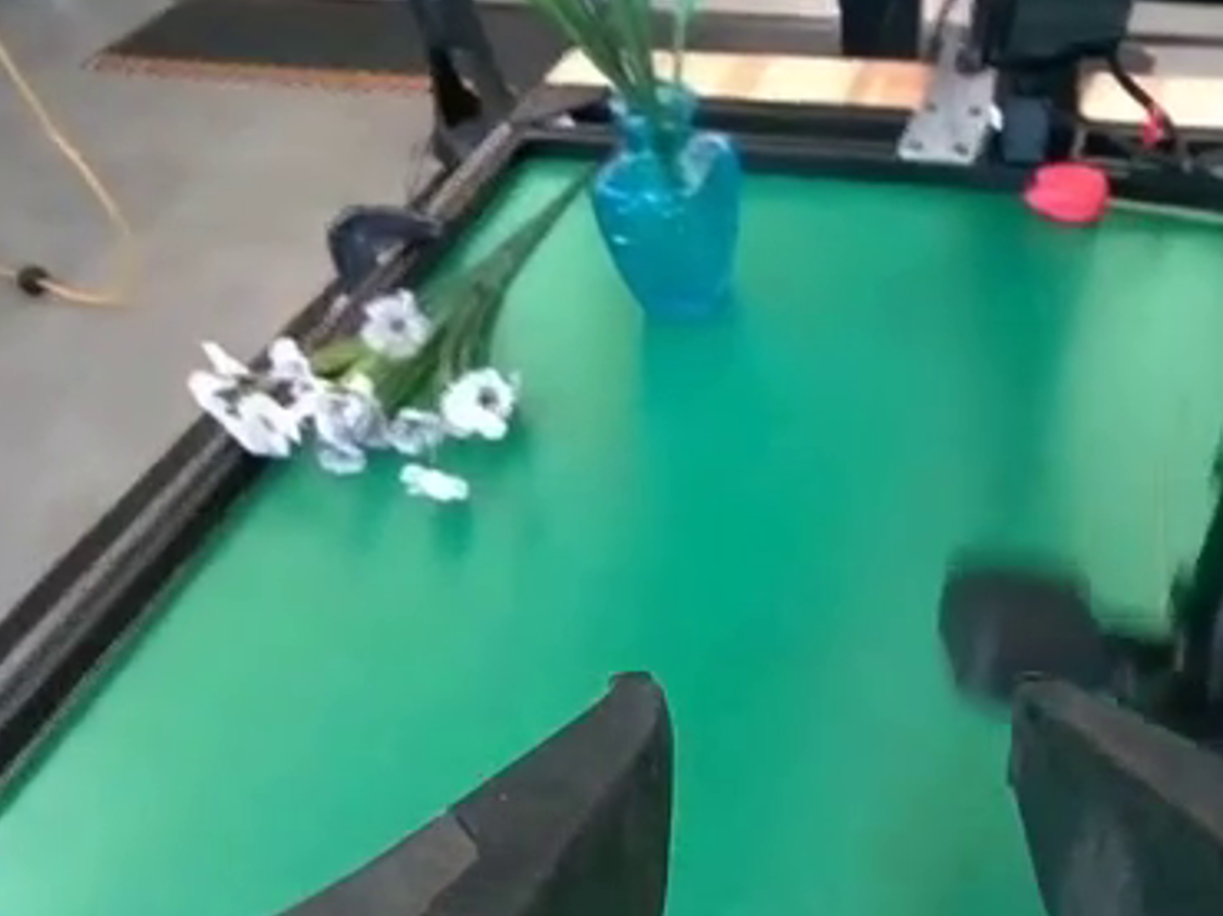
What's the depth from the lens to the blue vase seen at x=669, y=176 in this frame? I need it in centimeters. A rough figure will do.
From the viewpoint of this photo, the blue vase seen at x=669, y=176 is 57 centimeters away.
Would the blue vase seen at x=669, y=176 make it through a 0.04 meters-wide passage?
Nope
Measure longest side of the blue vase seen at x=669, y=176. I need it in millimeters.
The overall length of the blue vase seen at x=669, y=176 works out to 127 millimeters.
